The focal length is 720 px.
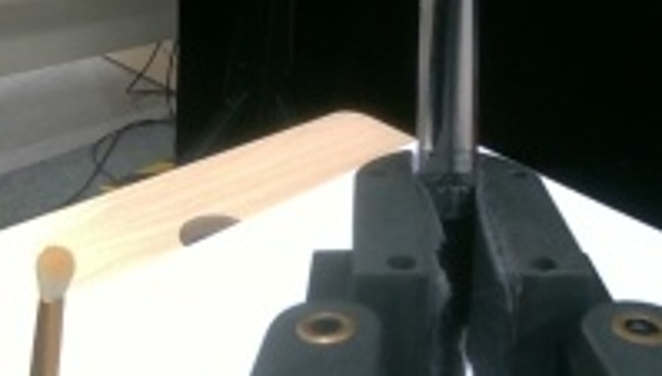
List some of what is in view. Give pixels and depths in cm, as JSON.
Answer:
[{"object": "dark-handled makeup brush", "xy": [444, 21], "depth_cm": 9.1}]

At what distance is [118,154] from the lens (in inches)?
77.33

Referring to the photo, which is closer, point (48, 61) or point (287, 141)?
point (287, 141)

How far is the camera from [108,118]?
2.06m

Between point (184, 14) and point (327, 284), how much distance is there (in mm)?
1403

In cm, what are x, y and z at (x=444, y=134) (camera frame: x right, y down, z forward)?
(1.5, -0.7, 9.5)

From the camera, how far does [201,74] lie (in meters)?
1.51

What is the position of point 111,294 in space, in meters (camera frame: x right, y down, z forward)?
(-0.117, 0.057, 0.397)

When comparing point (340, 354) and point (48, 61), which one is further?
point (48, 61)

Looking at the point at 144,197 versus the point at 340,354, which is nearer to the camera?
the point at 340,354

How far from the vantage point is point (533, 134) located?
1.31m

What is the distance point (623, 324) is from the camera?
0.231 feet

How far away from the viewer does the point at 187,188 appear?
54.1cm

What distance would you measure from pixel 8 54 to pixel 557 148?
1.18 m

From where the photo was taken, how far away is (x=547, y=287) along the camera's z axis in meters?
0.08

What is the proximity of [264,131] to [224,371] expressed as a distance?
1319mm

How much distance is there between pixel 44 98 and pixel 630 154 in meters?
1.51

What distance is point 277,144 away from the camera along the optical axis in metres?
0.62
